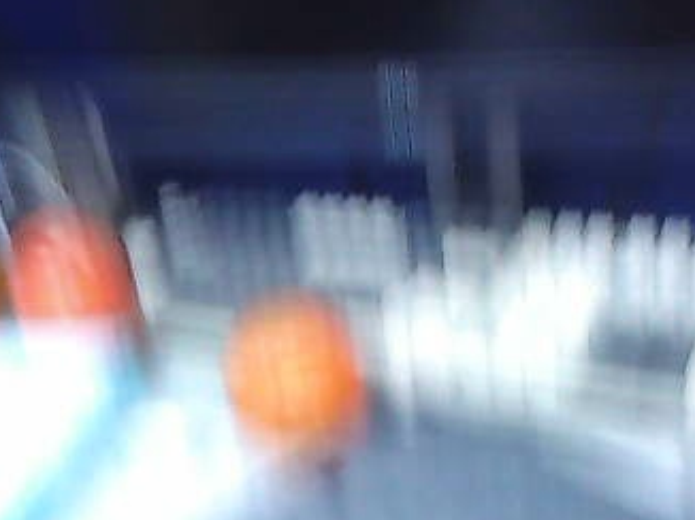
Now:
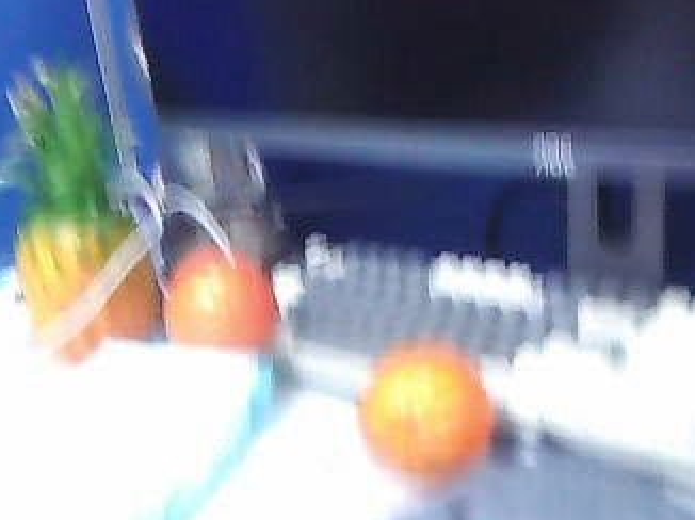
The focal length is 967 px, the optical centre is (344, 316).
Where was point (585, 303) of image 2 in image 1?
[449, 233]
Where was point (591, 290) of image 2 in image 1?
[454, 219]
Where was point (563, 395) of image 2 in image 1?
[433, 334]
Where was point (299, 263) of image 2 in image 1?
[153, 215]
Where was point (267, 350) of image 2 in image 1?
[125, 315]
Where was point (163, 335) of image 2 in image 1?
[9, 308]
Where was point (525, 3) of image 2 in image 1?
out of view
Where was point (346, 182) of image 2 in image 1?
[194, 124]
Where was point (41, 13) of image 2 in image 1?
out of view
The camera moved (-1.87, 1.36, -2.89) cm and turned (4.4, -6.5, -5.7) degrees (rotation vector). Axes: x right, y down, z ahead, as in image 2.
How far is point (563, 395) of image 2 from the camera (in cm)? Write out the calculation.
Same point in image 1: (433, 334)
Lens distortion: small
With the camera's turn undone = (433, 334) rotated by (-4.4, 6.5, 5.7) degrees = (540, 424)
Parallax in y = 424 - 395 = 29 px
Pixels from centre = 424 - 316 = 108 px
Depth = (focal length · move down - pixels from centre · move ahead) / parallax = (967 · 1.36 - 108 · (-2.89)) / 29 = (1315.12 - (-312.12)) / 29 = 1627.24 / 29 = 56.1 cm
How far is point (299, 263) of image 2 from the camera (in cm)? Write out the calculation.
Same point in image 1: (153, 215)
Lens distortion: small
With the camera's turn undone = (153, 215) rotated by (-4.4, 6.5, 5.7) degrees = (273, 278)
Parallax in x = 273 - 299 = -26 px
Pixels from centre = 273 - 344 = -71 px
Depth = (focal length · move right - pixels from centre · move ahead) / parallax = (967 · (-1.87) - (-71) · (-2.89)) / (-26) = (-1808.29 - 205.19) / (-26) = -2013.48 / (-26) = 77.4 cm
